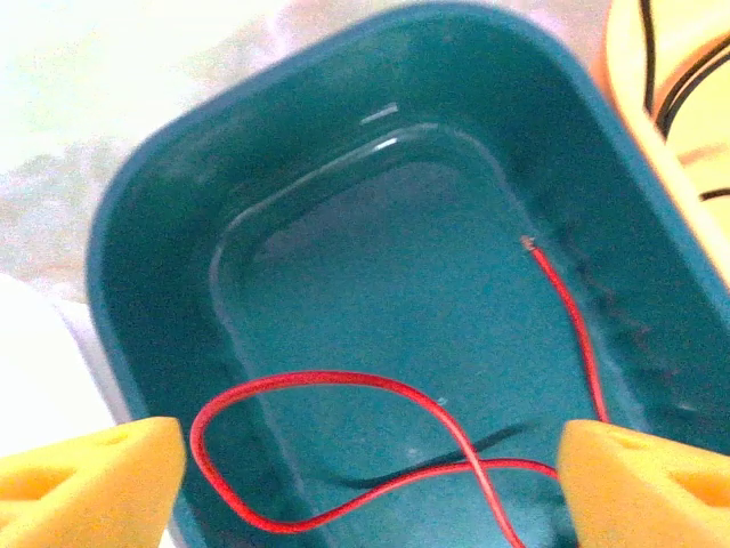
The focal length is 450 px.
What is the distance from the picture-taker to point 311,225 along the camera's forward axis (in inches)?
7.62

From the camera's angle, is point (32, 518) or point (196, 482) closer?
point (32, 518)

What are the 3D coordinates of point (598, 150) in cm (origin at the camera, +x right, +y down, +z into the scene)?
(7.0, -3.7, 13.4)

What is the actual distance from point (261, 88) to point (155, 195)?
1.93 inches

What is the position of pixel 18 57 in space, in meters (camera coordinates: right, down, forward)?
(-0.169, -0.105, 0.216)

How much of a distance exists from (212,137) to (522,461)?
16.6cm

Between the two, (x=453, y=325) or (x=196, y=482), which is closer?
(x=196, y=482)

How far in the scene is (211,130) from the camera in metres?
0.141

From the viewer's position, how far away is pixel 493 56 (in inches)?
5.63

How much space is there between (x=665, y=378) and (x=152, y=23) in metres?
0.267

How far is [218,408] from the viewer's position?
16.1cm

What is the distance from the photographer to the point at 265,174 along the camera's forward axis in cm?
17.7

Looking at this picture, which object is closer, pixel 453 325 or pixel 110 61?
pixel 453 325

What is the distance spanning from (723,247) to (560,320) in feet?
0.226

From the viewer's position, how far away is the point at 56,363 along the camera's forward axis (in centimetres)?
14.0

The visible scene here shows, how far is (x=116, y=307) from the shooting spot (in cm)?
13.6

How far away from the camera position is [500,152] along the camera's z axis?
182mm
